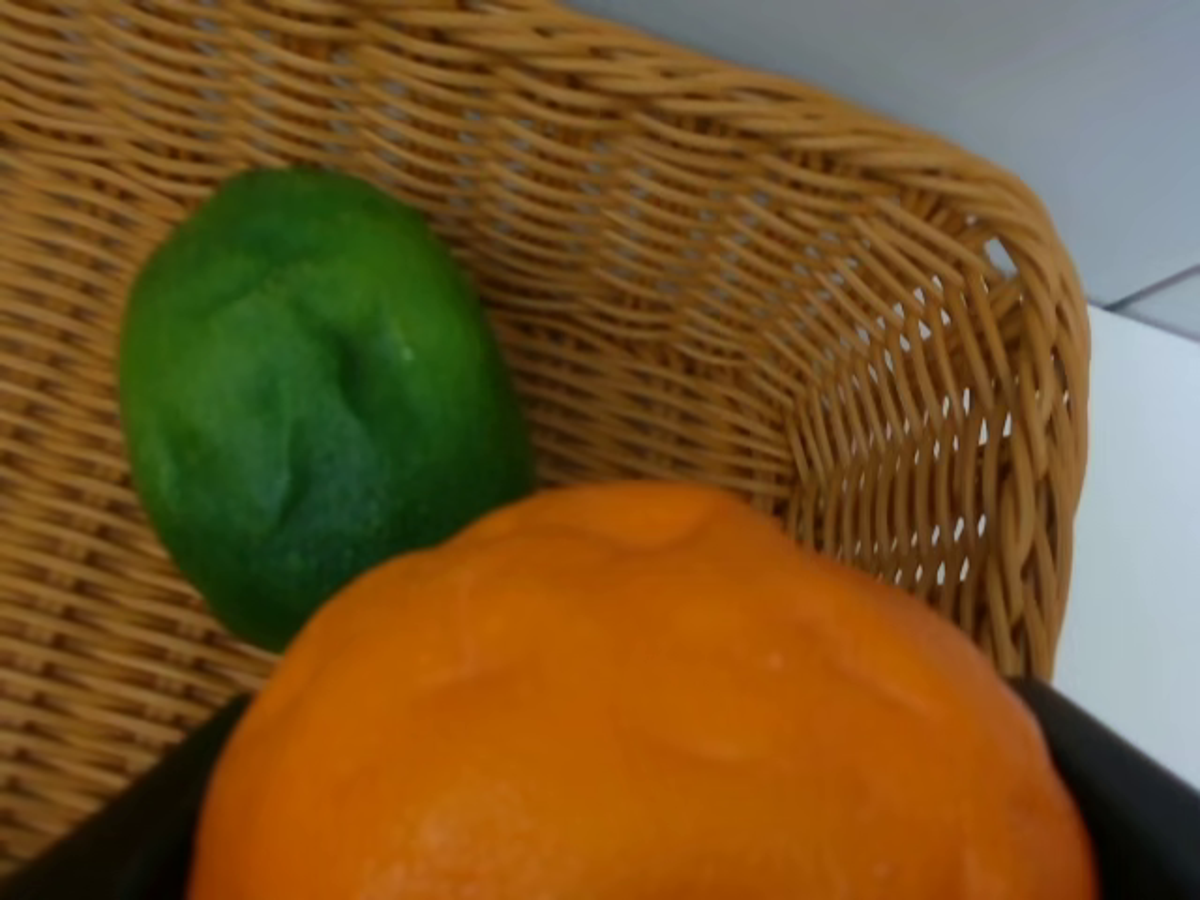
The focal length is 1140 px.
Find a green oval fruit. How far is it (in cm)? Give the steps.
Position in the image: (323, 413)
Edge pixels: (137, 487), (466, 281)
Apparent size = sqrt((466 - 137)^2 + (487 - 281)^2) = 388 px
Actual size ≈ 6.2 cm
Depth = focal length * actual size / apparent size = 1140 * 6.2 / 388 = 18.2 cm
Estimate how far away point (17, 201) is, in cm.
23.2
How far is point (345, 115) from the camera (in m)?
0.21
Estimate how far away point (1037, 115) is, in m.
0.23
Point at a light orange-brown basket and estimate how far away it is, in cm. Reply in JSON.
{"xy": [743, 285], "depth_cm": 23.8}
